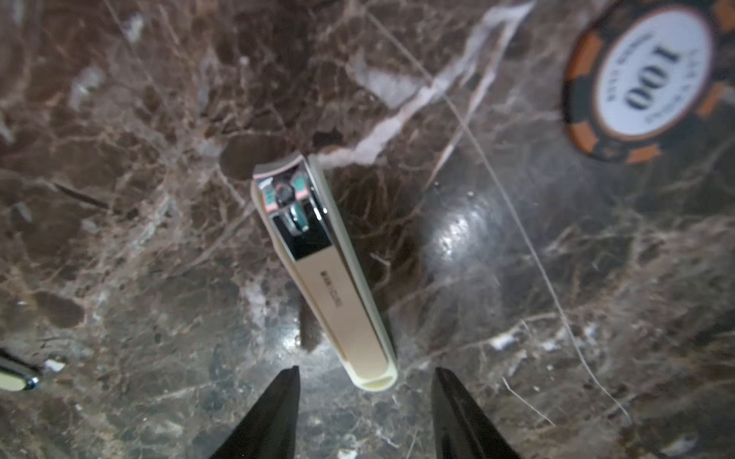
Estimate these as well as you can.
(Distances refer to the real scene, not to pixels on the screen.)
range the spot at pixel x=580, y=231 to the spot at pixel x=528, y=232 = 1.7 cm
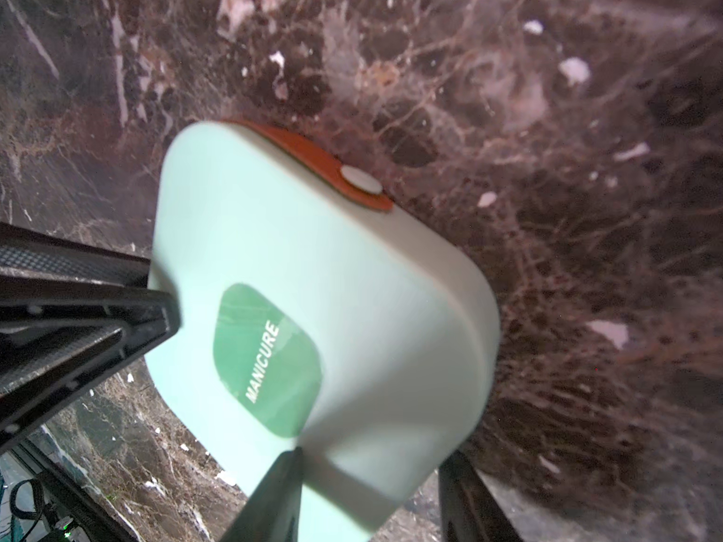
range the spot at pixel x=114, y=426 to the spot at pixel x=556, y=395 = 28.7 cm
